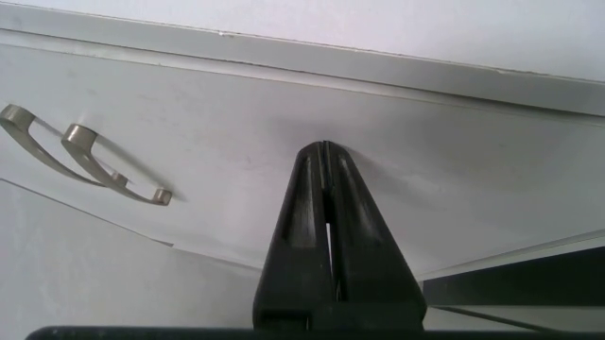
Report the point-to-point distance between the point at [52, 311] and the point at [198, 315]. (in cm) 39.1 cm
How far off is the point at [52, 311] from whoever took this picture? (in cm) 84.7 cm
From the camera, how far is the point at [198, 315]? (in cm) 90.0 cm
